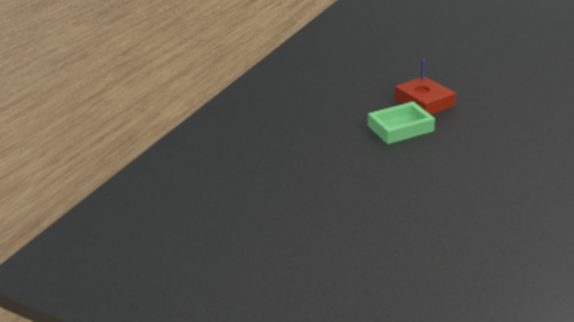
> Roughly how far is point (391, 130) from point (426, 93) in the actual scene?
13.4 cm
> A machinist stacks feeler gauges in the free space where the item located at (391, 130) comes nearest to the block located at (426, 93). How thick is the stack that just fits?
1.1 cm
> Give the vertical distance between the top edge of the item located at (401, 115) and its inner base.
1.5 cm
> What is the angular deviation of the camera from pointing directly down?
57°
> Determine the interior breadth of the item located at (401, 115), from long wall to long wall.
4.7 cm
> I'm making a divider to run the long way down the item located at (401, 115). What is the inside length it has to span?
6.9 cm
